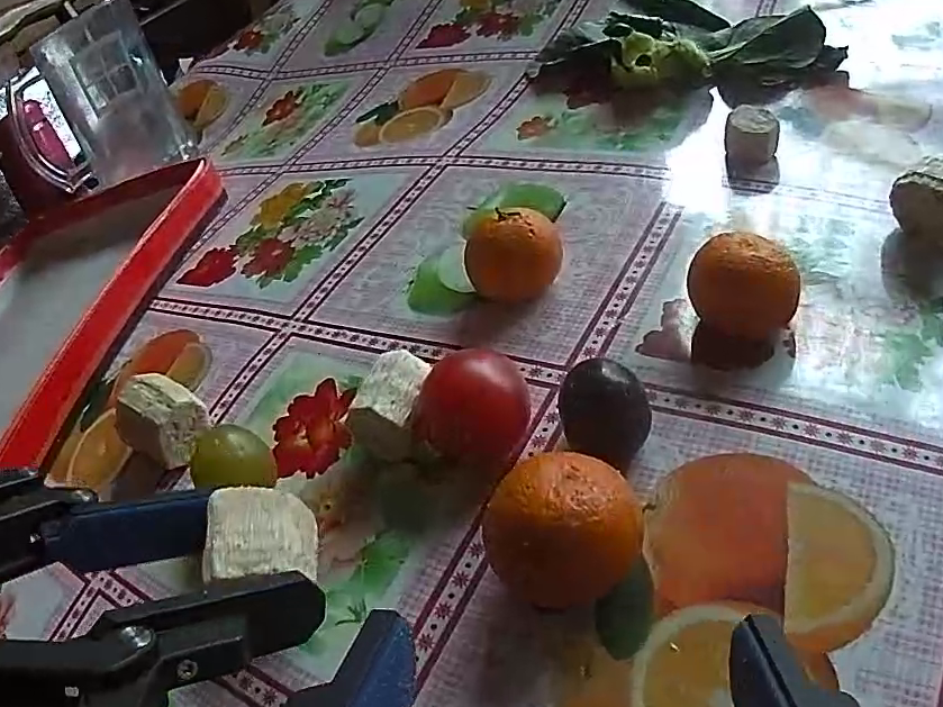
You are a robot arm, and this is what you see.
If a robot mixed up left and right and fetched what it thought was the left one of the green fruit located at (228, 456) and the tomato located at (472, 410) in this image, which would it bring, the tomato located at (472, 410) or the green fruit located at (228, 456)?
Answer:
The tomato
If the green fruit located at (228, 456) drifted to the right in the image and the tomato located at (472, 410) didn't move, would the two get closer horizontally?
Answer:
Yes
